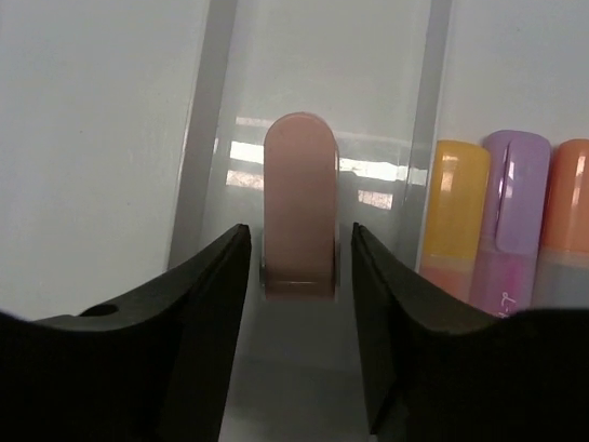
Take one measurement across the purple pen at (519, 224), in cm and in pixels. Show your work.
Actual size ≈ 2.0 cm
Opposite edges: (483, 221), (540, 226)
Apparent size = sqrt((540 - 483)^2 + (226 - 221)^2) = 57 px
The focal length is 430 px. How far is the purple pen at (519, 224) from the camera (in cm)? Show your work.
Depth = focal length * actual size / apparent size = 430 * 2.0 / 57 = 15.1 cm
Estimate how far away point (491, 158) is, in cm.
15.3
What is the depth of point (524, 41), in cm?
16.7
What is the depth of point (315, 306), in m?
0.165
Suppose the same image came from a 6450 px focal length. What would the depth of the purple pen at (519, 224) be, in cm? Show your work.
Depth = focal length * actual size / apparent size = 6450 * 2.0 / 57 = 226.3 cm
